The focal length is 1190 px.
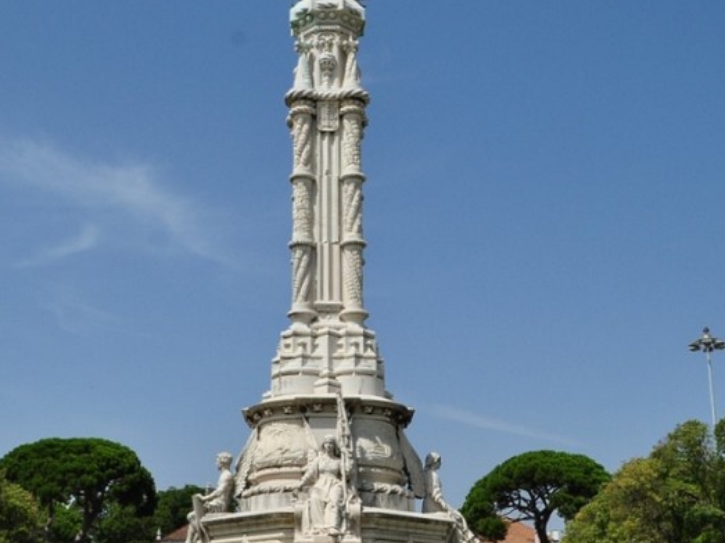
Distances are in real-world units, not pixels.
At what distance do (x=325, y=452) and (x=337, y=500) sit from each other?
52.6 inches

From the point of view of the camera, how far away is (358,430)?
27920 mm

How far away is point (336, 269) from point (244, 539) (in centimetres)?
771

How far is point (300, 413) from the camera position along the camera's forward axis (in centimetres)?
2790

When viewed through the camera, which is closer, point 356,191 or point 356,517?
point 356,517

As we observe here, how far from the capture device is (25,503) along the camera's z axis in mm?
52374

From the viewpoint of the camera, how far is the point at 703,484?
46533 millimetres

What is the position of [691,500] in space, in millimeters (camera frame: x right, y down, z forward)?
(13199, 9229, 47705)

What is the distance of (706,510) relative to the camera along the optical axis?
150 feet

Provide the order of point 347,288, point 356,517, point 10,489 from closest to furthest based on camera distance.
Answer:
point 356,517 → point 347,288 → point 10,489

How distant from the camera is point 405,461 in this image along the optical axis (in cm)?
2864

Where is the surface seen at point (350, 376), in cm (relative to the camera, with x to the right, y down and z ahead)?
(-31, 253, 2857)

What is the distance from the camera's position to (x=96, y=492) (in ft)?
257

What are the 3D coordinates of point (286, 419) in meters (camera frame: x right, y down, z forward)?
(-1.81, 3.51, 28.03)

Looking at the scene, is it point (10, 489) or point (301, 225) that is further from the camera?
point (10, 489)

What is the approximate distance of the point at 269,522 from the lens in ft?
84.1

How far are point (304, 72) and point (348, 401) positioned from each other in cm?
943

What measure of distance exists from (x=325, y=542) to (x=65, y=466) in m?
55.4

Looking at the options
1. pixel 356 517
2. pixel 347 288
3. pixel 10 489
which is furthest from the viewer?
pixel 10 489

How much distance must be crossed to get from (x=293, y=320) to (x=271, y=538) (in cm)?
640

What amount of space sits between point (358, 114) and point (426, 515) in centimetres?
1083

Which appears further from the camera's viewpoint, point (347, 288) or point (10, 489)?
point (10, 489)

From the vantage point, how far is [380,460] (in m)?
27.6
